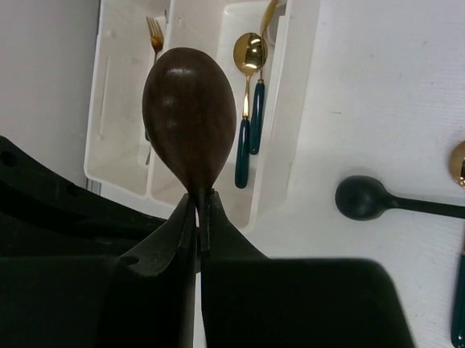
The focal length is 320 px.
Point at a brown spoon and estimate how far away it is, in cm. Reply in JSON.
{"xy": [188, 98], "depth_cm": 11.1}
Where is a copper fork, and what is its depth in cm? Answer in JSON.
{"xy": [156, 34], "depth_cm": 48.1}
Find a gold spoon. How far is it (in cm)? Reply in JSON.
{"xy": [250, 48], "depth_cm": 36.5}
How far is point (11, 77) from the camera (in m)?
0.555
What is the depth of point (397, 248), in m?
0.302
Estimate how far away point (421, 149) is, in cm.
29.0
